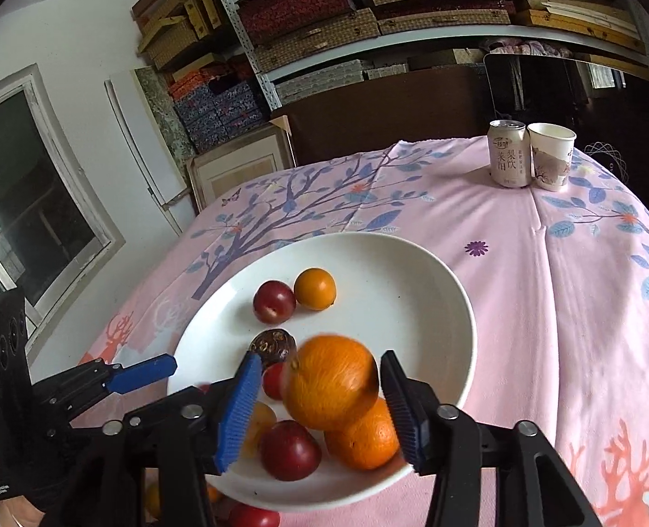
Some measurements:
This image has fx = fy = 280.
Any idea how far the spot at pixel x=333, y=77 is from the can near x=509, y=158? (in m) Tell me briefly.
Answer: I get 0.998 m.
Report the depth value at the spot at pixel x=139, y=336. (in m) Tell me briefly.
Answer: I'd estimate 0.341 m.
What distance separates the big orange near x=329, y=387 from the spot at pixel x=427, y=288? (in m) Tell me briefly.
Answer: They're about 0.144 m apart.
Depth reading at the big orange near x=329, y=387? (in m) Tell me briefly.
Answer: 0.105 m or so.
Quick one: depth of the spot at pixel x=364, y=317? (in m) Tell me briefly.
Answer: About 0.240 m.
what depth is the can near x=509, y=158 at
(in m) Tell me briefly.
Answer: Close to 0.308 m.
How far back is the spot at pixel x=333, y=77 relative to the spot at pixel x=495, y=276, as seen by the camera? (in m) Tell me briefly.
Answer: It's 0.802 m farther away.
